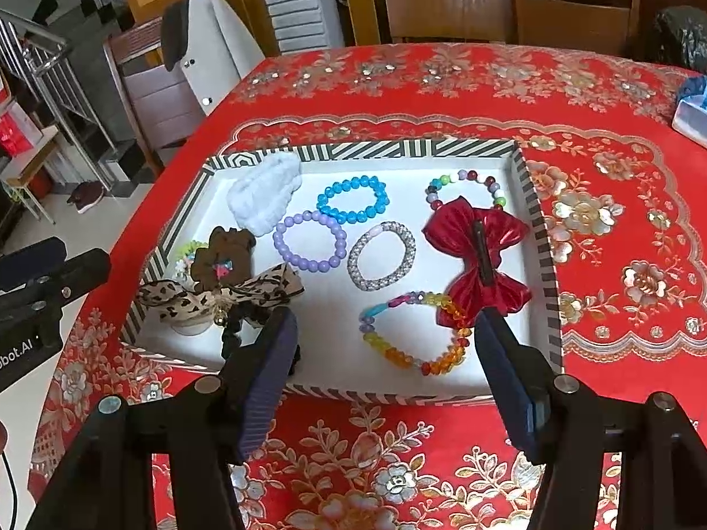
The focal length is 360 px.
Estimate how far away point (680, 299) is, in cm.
21.6
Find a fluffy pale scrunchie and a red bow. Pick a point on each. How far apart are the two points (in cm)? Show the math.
Fluffy pale scrunchie: pixel (260, 197), depth ≈ 30.1 cm
Red bow: pixel (458, 226), depth ≈ 27.7 cm
Gap across the image ≈ 16.9 cm
Depth gap = 30.1 − 27.7 = 2.4 cm
Straight-line distance = √(gap across the image² + depth gap²) = √(16.9² + 2.4²) = 17.1 cm
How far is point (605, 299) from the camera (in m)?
0.234
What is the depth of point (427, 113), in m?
0.418
